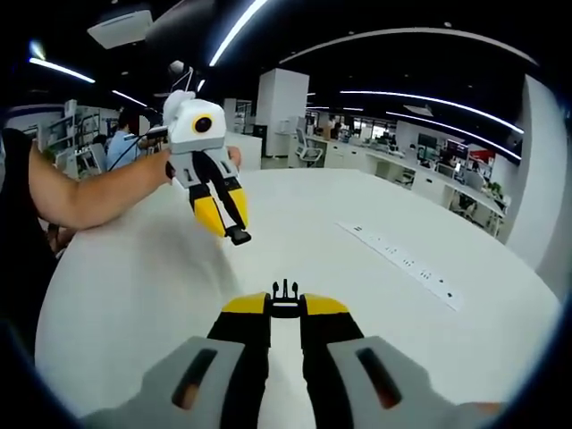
Operator: What's the z-distance of the spot at pixel 266,87 from the camera? Use m.
Robot: approximately 4.16 m
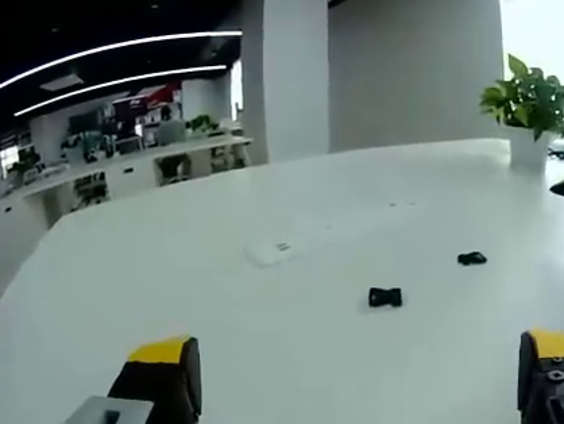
Operator: What's the z-distance of the spot at pixel 528,327 from the camera? Use m.
Robot: approximately 0.15 m
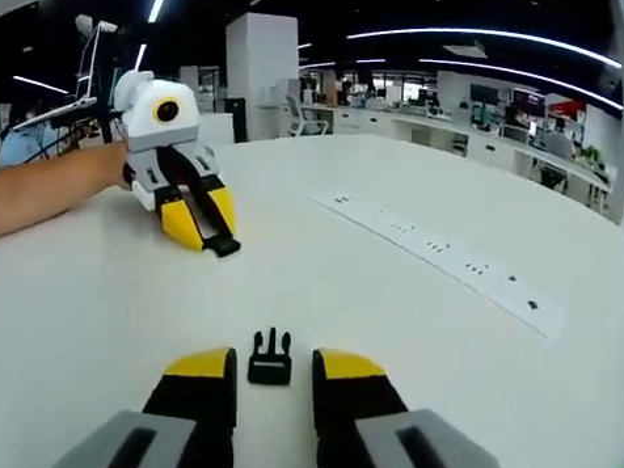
Operator: What's the z-distance of the spot at pixel 89,223 from the camera? Use m.
Robot: approximately 0.25 m
